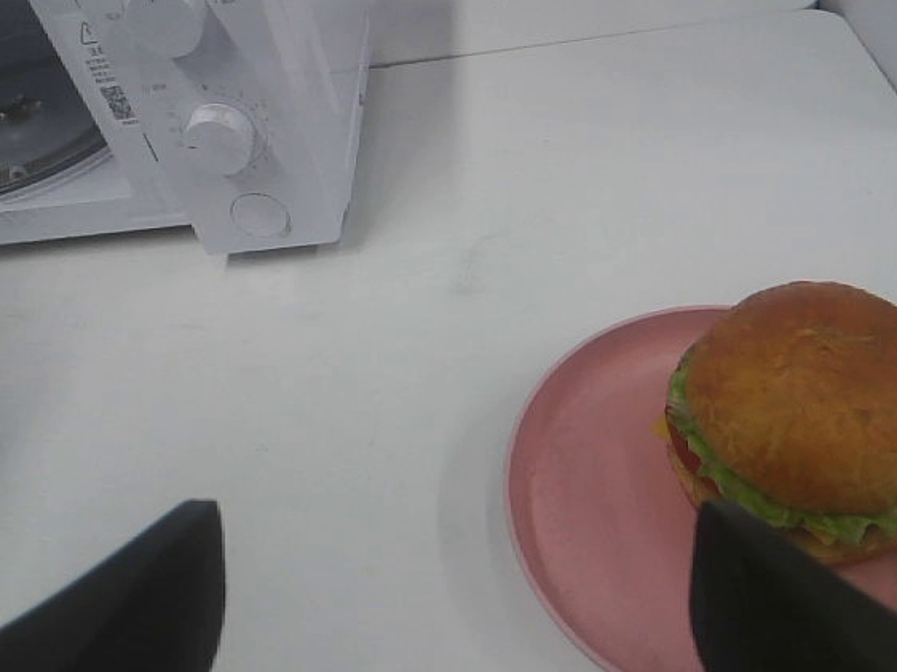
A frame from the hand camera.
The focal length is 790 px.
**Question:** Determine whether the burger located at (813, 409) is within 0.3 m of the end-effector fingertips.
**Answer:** Yes

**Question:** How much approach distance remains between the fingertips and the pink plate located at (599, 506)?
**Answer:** 23.2 cm

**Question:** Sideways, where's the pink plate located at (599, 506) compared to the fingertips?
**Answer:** 7.3 cm to the right

